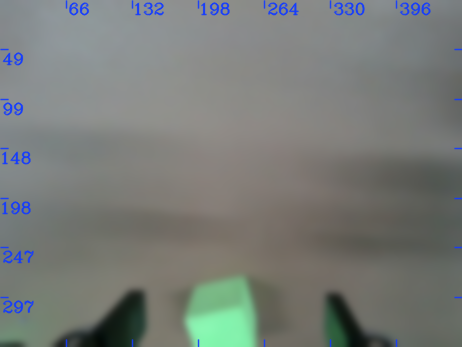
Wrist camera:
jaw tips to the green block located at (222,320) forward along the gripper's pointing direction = 12.8 centimetres
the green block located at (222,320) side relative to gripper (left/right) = left
